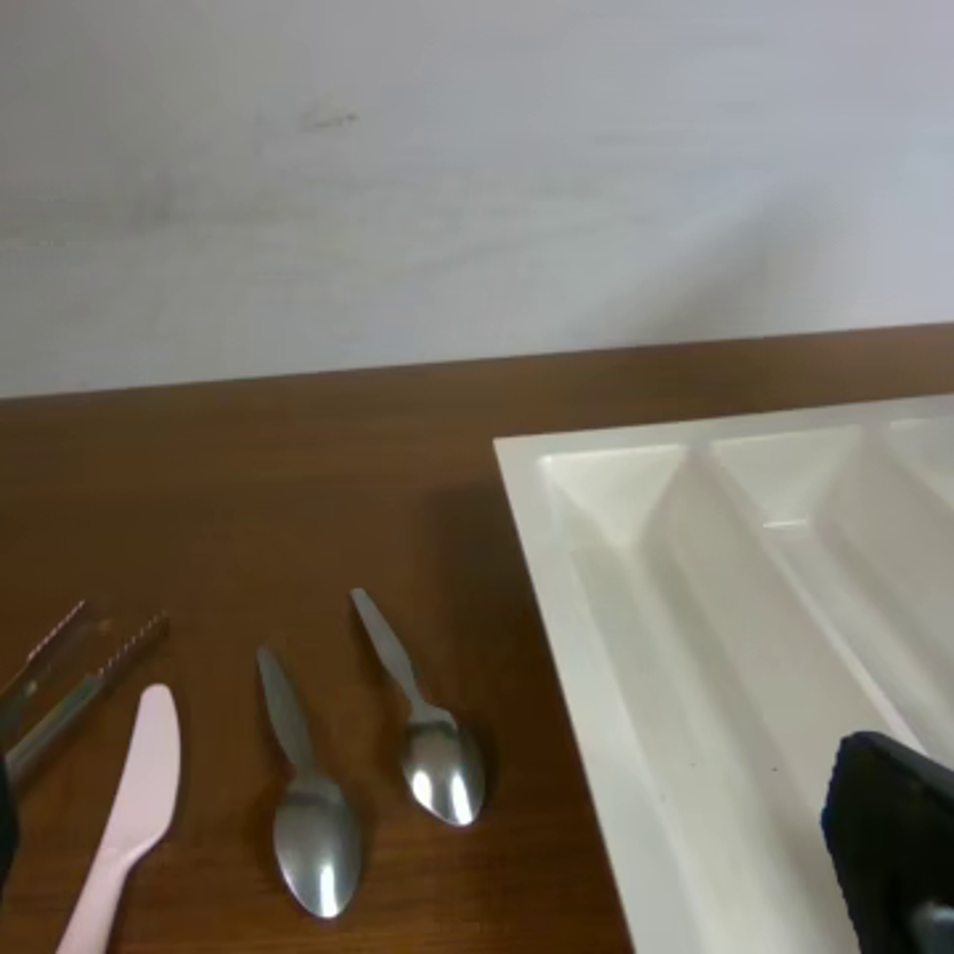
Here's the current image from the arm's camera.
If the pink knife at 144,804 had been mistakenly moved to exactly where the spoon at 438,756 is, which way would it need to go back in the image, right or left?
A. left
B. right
A. left
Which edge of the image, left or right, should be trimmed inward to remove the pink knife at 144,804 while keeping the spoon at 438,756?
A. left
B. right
A. left
